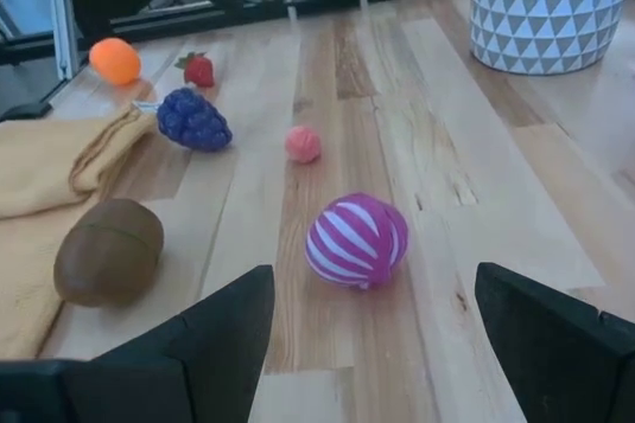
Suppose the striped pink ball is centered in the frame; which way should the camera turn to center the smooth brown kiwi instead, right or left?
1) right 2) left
2)

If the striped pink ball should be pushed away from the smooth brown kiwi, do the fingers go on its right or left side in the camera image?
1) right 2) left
2)

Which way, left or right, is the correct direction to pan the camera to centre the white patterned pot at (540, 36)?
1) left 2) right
2)

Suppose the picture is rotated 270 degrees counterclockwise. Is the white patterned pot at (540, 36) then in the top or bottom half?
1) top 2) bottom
2)

